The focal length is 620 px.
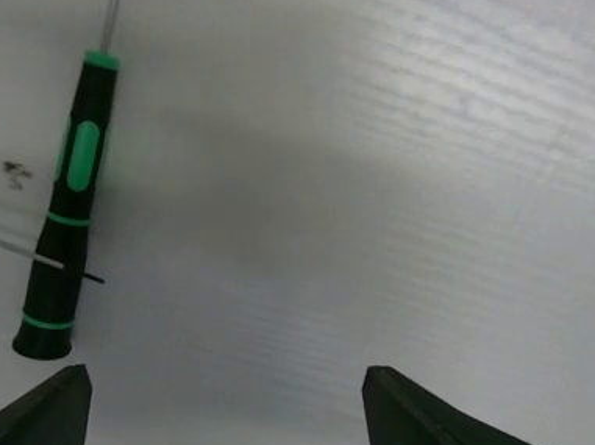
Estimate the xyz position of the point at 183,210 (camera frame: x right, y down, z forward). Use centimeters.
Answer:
(-3.6, -0.4, 19.3)

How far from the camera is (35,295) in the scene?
0.18m

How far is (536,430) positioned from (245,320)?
104 mm

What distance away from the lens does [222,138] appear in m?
0.19

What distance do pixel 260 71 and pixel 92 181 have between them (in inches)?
2.35

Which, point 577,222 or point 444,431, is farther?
point 577,222

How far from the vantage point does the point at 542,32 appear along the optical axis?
18.0 centimetres

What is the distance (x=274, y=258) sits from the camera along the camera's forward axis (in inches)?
7.70

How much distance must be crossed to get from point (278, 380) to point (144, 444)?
0.06 meters

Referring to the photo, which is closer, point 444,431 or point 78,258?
point 444,431

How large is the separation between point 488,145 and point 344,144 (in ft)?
0.14

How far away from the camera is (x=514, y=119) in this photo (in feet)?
0.61

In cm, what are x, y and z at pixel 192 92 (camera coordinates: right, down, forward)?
(-3.1, -3.8, 18.5)

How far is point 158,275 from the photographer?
0.20 metres

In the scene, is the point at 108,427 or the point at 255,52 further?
the point at 108,427

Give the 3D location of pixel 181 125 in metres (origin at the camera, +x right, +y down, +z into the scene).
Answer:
(-0.035, -0.029, 0.187)

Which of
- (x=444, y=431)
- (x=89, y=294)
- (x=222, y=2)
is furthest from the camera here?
(x=89, y=294)

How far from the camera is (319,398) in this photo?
207 mm

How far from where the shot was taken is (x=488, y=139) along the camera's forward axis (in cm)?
18.6

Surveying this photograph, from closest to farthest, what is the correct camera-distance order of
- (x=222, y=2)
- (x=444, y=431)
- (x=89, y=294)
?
1. (x=444, y=431)
2. (x=222, y=2)
3. (x=89, y=294)

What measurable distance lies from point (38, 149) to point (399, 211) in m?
0.11

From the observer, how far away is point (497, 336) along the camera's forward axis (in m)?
0.20
